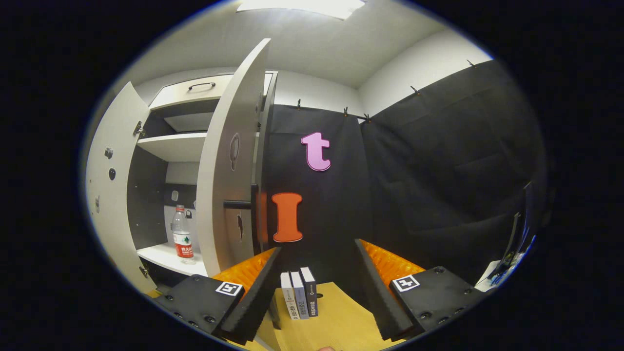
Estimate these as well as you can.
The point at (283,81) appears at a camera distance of 1495 mm.
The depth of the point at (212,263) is 86 mm.
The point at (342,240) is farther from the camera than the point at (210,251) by 713 mm.
